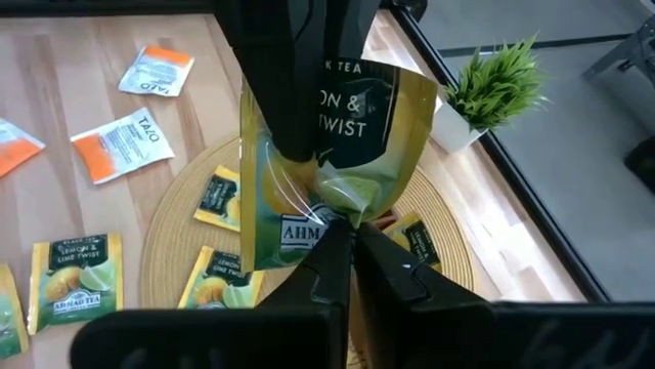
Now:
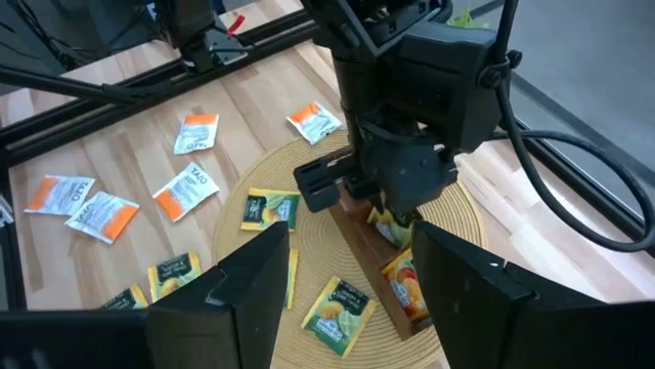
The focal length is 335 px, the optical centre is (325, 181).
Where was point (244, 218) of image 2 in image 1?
[200, 204]
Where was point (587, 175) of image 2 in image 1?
[577, 250]
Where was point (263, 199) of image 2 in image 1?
[232, 185]
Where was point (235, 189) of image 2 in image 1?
[197, 161]
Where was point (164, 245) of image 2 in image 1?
[70, 214]
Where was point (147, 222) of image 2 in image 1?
[52, 174]
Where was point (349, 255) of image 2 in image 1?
hidden
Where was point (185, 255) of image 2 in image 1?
[102, 237]
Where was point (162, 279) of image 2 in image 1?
[54, 265]
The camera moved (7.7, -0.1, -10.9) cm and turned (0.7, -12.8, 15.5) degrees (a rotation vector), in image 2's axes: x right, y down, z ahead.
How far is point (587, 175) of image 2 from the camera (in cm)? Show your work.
Match in image 1: (577, 250)
Lens distortion: small
With the camera's turn undone = (577, 250) rotated by (-0.7, 12.8, -15.5) degrees = (734, 173)
Disparity in x = 734 − 587 = 147 px
Pixels from centre = 734 − 325 = 409 px
Depth = (focal length × move right − pixels from centre × move ahead) ÷ disparity = (335 × 7.7 − 409 × (-10.9)) ÷ 147 = (2579.5 − (-4458.1)) ÷ 147 = 7037.6 ÷ 147 = 47.9 cm
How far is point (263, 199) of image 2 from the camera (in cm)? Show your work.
Match in image 1: (232, 185)
Lens distortion: small
With the camera's turn undone = (232, 185) rotated by (-0.7, 12.8, -15.5) degrees = (313, 203)
Disparity in x = 313 − 263 = 50 px
Pixels from centre = 313 − 325 = -12 px
Depth = (focal length × move right − pixels from centre × move ahead) ÷ disparity = (335 × 7.7 − (-12) × (-10.9)) ÷ 50 = (2579.5 − 130.8) ÷ 50 = 2448.7 ÷ 50 = 49.0 cm
